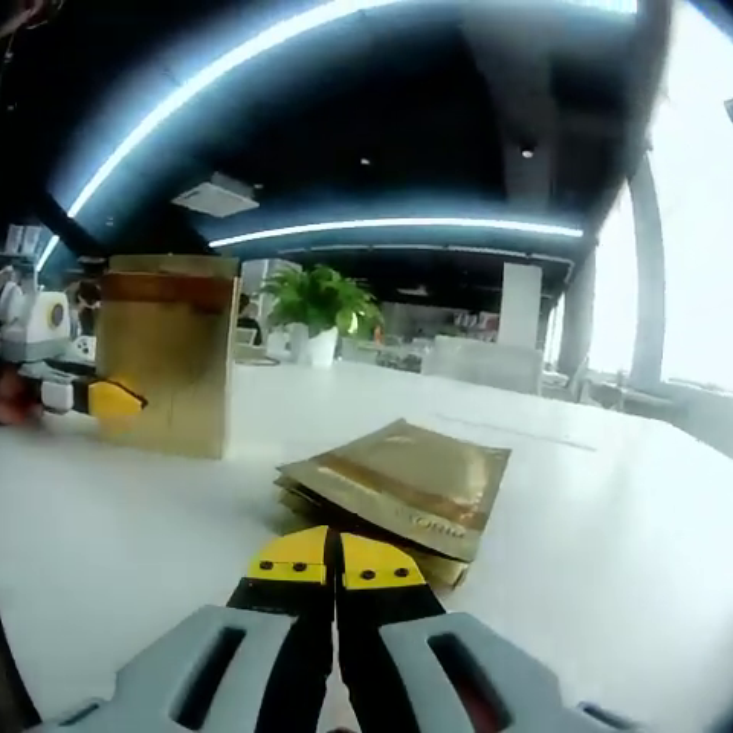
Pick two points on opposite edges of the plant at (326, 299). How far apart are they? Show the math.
Real span ≈ 29.5 cm
Edge pixels: (276, 302), (373, 297)
Span in pixels = √((373 − 276)² + (302 − 297)²) = 97 px
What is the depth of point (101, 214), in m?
3.610
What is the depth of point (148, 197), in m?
3.451
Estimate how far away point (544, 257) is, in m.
4.330
